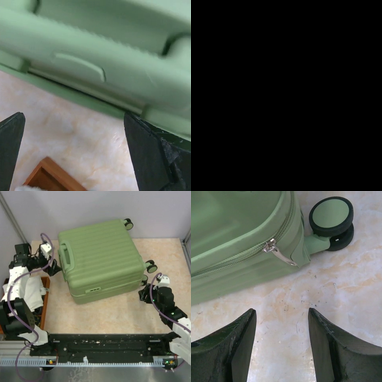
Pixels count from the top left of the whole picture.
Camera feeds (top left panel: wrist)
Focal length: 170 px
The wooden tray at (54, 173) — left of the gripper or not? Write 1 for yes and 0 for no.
1
